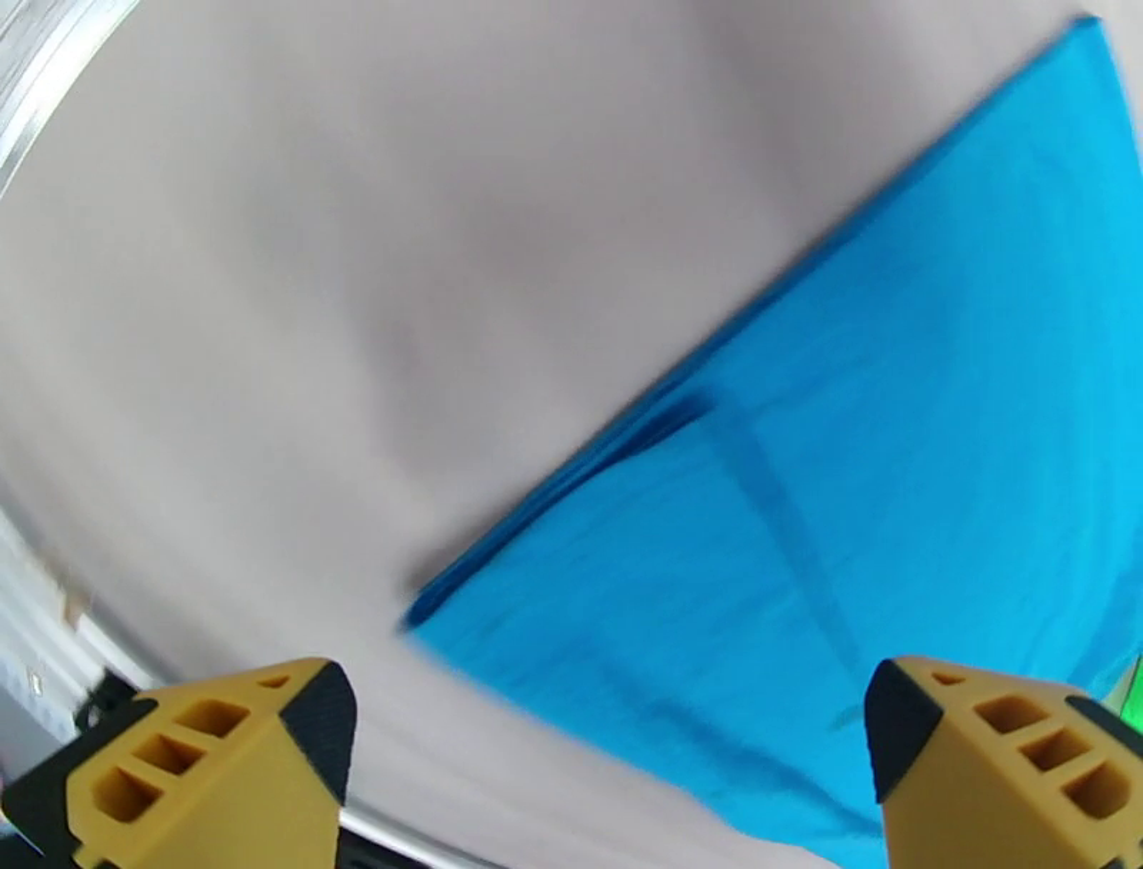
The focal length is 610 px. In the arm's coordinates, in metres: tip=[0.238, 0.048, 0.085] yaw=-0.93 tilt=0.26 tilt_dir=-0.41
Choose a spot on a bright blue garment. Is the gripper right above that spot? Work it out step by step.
Bright blue garment: pixel (895, 466)
Going straight down, the gripper lands at: (531, 498)
Offset right in the image ≈ 0.124 m
Offset up in the image ≈ -0.001 m
Image right, in the arm's axes = (cos(yaw), sin(yaw)) = (cos(-0.93), sin(-0.93)) = (0.598, -0.802)
Image up, in the arm's axes = (-sin(yaw), cos(yaw)) = (0.802, 0.598)
Move = offset right × image right + offset up × image up = 0.124 × (0.598, -0.802) + (-0.001) × (0.802, 0.598) = (0.073, -0.100) m
Target = tip + move = (0.238, 0.048) + (0.073, -0.100) = (0.311, -0.052) m
Length of the move = √(0.073² + (-0.100)²) = 0.124 m
Lined up (within 0.02 m)? 0.124 ≥ 0.02, so no
